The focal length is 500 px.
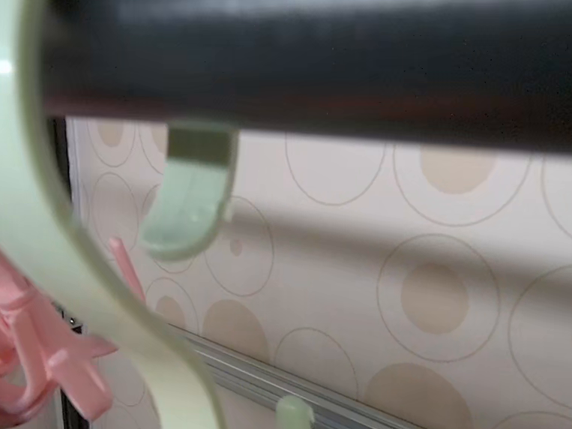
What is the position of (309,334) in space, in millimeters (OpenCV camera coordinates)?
(23, 118, 510)

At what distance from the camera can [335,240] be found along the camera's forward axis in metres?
0.480

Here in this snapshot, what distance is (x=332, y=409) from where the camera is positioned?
18.74 inches

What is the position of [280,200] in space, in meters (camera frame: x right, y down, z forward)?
(-0.007, -0.010, 0.511)

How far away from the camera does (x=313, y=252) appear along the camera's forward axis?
49.5 cm

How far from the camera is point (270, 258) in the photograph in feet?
1.731

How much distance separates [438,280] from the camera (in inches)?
16.76

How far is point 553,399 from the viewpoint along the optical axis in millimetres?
382

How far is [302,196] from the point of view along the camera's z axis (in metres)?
0.495

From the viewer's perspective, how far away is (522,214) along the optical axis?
0.384m

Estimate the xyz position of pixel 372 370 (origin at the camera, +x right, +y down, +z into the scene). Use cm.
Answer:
(8.2, 14.1, 47.2)

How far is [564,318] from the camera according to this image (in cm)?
37.3
